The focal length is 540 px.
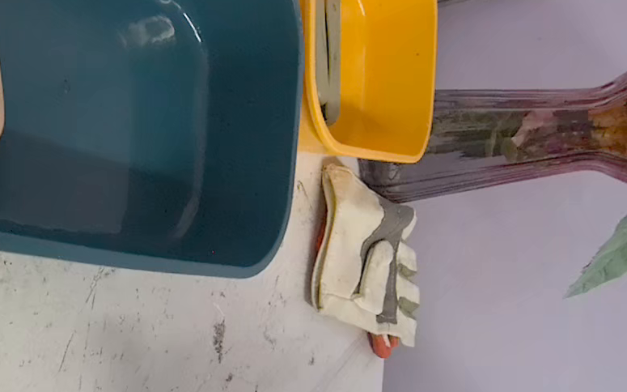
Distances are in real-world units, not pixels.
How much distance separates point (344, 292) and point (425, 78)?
0.187 metres

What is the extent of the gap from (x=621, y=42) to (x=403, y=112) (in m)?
0.279

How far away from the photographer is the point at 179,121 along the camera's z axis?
34.1 centimetres

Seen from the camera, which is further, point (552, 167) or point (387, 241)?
point (387, 241)

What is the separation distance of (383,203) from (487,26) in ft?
0.929

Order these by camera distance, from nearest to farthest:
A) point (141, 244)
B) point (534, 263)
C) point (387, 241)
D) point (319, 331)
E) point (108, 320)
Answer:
1. point (108, 320)
2. point (141, 244)
3. point (319, 331)
4. point (387, 241)
5. point (534, 263)

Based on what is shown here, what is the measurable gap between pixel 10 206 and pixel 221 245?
134mm

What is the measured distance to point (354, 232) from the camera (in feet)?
1.801

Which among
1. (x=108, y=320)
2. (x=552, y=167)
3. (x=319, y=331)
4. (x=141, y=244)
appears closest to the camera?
(x=108, y=320)

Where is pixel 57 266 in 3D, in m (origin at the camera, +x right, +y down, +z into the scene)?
(-0.126, 0.031, 0.252)

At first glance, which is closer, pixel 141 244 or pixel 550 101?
pixel 141 244

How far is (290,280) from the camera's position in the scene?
1.570 ft

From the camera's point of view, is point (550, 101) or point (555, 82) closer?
point (550, 101)

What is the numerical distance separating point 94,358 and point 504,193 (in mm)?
577

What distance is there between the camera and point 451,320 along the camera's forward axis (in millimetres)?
749

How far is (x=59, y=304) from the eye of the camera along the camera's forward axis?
0.252 m

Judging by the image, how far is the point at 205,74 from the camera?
361 millimetres

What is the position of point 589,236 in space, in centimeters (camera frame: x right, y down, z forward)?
(27.0, 5.0, 71.2)

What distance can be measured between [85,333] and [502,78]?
0.620m

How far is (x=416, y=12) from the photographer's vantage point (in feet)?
1.858

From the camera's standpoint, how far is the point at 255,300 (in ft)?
1.404

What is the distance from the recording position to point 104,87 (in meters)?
0.285

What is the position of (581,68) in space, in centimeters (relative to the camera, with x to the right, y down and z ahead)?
(25.8, -11.4, 74.0)
